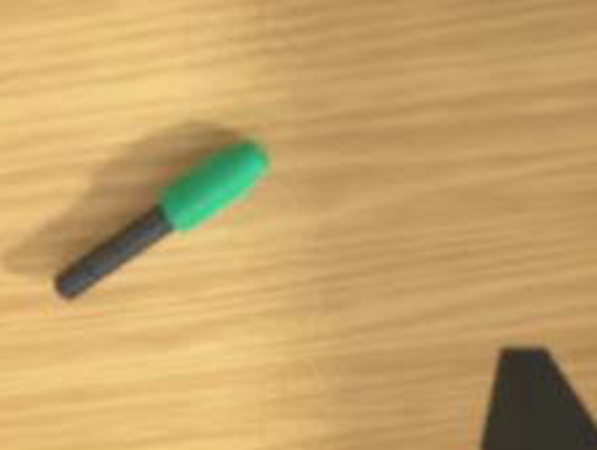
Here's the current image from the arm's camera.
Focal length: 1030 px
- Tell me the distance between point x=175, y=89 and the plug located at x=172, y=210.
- 2.3 centimetres
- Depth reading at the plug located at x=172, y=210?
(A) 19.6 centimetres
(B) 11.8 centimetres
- (A) 19.6 centimetres
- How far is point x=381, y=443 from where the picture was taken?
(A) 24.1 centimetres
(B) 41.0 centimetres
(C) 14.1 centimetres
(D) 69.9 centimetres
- (A) 24.1 centimetres
